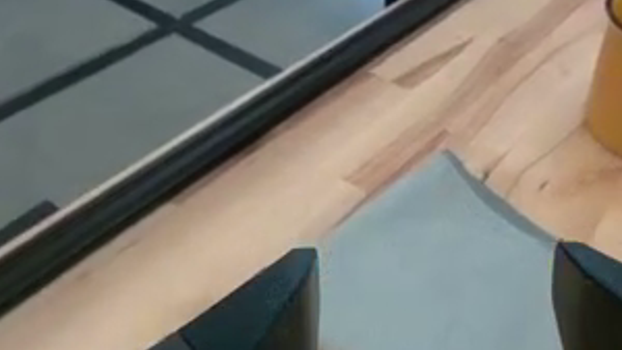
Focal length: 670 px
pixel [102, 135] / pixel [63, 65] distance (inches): 17
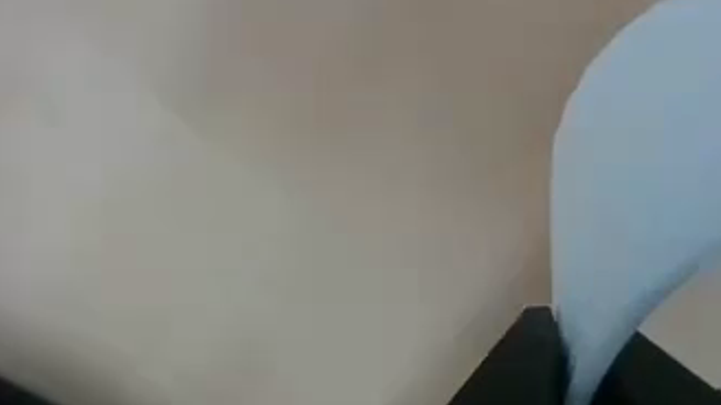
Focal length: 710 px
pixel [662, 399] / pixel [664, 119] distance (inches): 2
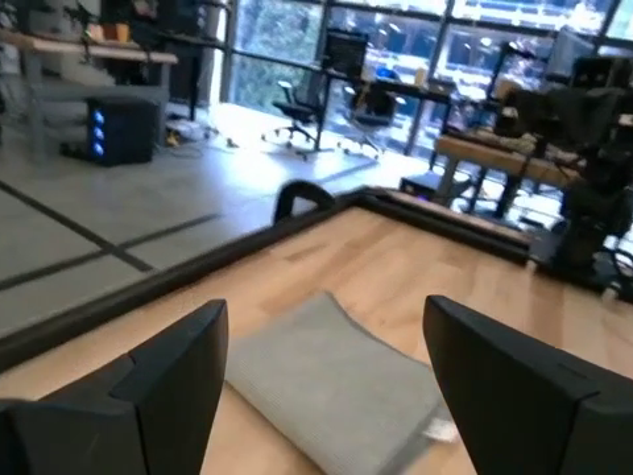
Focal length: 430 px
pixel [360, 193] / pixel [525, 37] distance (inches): 168
